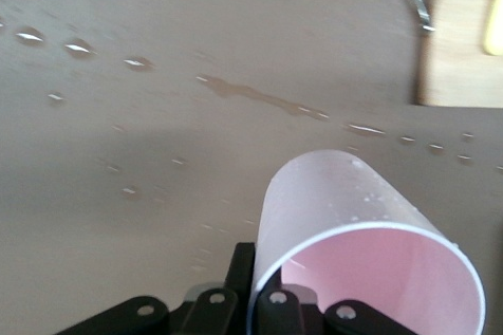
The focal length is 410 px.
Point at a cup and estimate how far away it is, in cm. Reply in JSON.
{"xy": [349, 219], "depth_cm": 12.1}
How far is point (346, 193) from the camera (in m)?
0.142
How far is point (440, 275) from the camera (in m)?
0.150
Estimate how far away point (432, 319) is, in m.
0.147
